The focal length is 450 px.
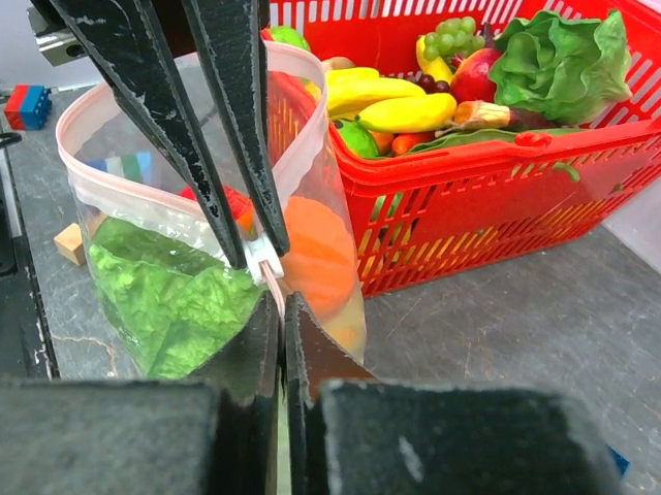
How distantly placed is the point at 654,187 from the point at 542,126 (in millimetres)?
263

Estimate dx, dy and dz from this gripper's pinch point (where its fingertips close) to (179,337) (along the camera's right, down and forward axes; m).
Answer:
(-0.041, 0.017, 0.013)

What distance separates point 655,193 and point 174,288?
0.67 meters

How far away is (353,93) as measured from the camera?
479mm

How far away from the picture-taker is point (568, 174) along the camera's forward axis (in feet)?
1.34

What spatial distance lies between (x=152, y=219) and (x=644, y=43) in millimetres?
588

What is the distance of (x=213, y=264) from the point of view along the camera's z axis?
0.523 feet

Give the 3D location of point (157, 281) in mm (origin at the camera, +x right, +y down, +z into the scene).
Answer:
(-65, 13, 163)

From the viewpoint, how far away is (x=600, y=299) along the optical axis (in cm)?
57.4

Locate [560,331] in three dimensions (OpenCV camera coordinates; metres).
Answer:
(0.260, 0.096, 0.534)

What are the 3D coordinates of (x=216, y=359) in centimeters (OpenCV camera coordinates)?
(-2.3, 2.2, 8.7)

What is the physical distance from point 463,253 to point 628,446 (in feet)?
0.80

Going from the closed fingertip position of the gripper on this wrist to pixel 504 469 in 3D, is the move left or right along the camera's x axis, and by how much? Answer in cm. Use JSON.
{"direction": "right", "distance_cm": 2.8}

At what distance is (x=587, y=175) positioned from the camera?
1.404ft

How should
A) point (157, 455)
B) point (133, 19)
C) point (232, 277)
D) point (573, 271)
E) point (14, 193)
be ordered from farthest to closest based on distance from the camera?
1. point (573, 271)
2. point (14, 193)
3. point (232, 277)
4. point (133, 19)
5. point (157, 455)

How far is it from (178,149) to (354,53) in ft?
1.66

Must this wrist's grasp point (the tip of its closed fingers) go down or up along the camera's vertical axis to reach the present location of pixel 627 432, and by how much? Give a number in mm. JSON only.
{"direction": "down", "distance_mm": 167}

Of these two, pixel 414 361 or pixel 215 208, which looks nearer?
pixel 215 208

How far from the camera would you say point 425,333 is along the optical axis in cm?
49.9

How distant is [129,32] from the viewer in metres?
0.10

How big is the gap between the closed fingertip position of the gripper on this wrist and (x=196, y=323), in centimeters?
3.6

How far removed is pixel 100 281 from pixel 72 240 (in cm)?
34.3

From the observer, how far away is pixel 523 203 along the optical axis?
43.9cm

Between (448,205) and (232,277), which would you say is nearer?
(232,277)

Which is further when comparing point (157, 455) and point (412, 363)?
point (412, 363)

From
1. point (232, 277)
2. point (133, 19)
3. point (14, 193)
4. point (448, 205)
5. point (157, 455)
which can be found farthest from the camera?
point (14, 193)

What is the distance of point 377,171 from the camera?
285 mm
